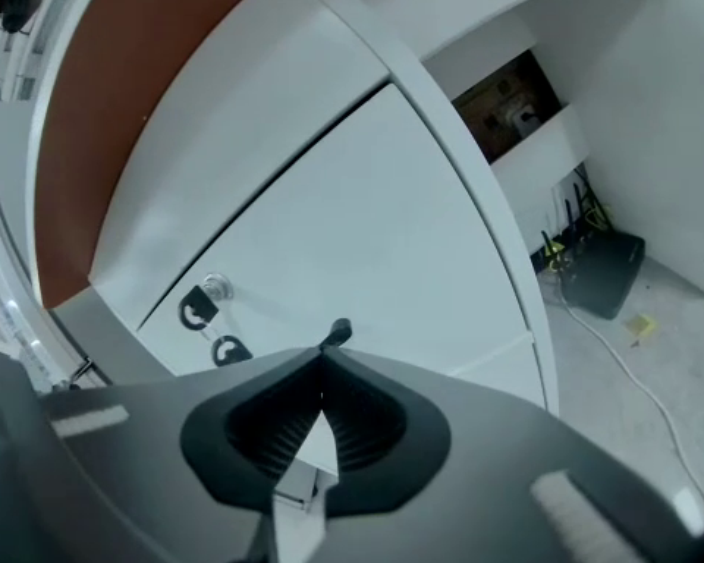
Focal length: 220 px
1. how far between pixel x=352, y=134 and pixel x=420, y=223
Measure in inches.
2.0
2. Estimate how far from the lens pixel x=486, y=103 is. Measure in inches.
17.2
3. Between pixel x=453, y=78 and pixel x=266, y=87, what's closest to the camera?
pixel x=266, y=87
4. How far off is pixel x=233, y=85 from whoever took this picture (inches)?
2.7
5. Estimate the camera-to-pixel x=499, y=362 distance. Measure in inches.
6.0
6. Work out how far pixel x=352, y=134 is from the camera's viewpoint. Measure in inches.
3.3
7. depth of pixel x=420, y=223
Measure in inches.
4.0
